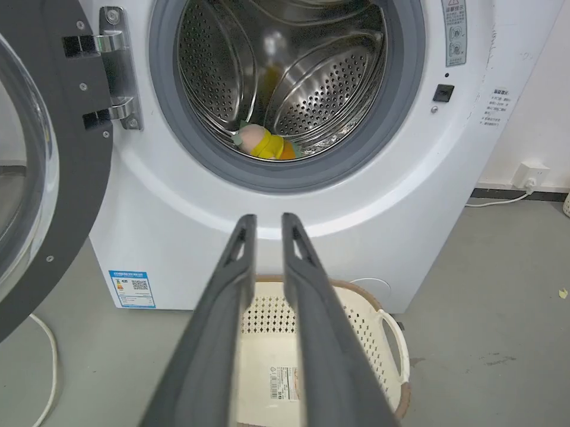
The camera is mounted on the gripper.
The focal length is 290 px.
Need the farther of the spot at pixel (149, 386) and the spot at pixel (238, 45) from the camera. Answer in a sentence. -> Between the spot at pixel (149, 386) and the spot at pixel (238, 45), the more distant from the lens is the spot at pixel (238, 45).
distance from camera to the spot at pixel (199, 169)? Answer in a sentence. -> The camera depth at the spot at pixel (199, 169) is 0.429 m.
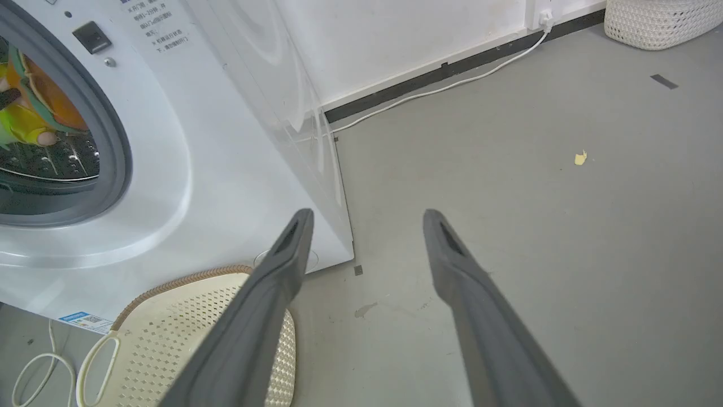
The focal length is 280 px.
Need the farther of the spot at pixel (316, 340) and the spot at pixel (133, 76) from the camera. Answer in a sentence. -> Between the spot at pixel (316, 340) and the spot at pixel (133, 76), the more distant from the lens is the spot at pixel (316, 340).
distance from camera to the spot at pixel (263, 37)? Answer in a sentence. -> The camera depth at the spot at pixel (263, 37) is 0.429 m.
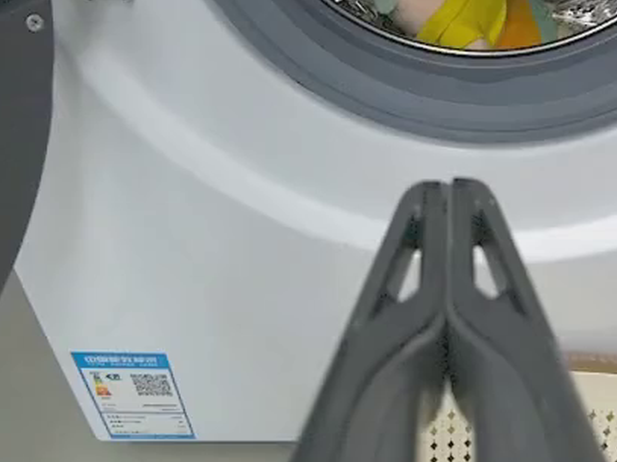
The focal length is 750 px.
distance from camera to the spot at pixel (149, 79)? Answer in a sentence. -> The camera depth at the spot at pixel (149, 79) is 0.437 m.
